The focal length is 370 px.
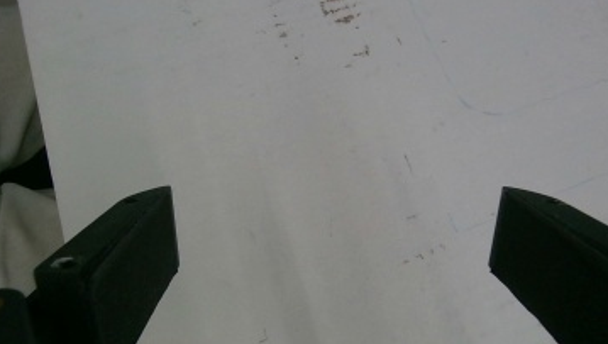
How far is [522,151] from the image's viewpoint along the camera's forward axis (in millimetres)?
289

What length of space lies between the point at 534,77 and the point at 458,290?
7.67 inches

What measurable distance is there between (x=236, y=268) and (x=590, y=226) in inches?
7.81

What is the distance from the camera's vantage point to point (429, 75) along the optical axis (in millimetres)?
301

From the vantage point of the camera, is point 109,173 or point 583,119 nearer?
point 109,173

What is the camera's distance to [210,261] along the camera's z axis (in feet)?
0.78

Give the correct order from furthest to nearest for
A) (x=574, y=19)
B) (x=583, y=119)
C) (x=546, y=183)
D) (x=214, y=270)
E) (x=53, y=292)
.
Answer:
(x=574, y=19), (x=583, y=119), (x=546, y=183), (x=214, y=270), (x=53, y=292)

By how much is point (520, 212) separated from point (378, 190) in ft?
0.58

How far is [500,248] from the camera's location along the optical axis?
3.71 inches

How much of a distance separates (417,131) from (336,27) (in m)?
0.11

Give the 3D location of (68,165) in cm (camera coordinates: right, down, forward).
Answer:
(-15.9, -0.5, 24.5)

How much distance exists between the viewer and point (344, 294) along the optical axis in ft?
0.79

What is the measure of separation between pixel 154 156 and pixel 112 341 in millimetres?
204

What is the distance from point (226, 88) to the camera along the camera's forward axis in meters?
0.28

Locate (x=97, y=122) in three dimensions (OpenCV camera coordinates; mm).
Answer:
(-145, -34, 256)

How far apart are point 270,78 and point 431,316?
0.20 metres

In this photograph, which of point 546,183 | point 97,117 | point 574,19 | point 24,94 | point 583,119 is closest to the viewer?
point 97,117

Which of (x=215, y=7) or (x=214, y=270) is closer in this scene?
(x=214, y=270)

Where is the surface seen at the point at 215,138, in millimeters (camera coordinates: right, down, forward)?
(-63, -24, 263)

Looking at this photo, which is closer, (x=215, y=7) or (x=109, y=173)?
(x=109, y=173)

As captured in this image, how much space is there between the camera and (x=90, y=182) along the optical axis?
243 millimetres

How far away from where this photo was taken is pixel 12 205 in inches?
13.91

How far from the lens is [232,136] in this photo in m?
0.26
